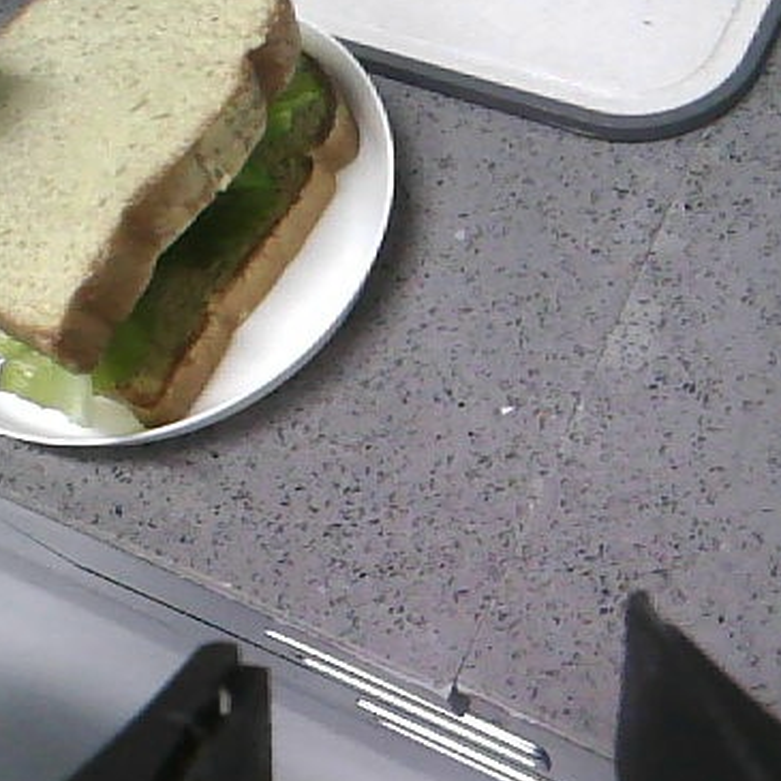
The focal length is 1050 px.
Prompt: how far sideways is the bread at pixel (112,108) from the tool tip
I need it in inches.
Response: left by 3.8 inches

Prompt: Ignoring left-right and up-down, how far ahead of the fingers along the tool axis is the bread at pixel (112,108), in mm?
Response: 230 millimeters

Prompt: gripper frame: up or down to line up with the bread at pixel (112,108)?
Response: up

